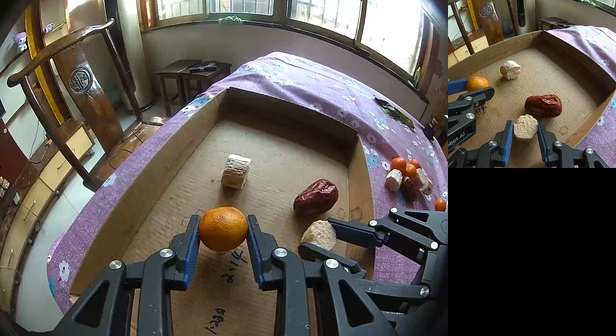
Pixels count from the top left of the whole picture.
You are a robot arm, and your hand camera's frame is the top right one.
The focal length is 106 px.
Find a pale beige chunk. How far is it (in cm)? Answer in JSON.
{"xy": [525, 129], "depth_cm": 11.1}
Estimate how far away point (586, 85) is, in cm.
16.9
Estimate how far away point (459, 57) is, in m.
1.308
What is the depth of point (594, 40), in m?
0.279
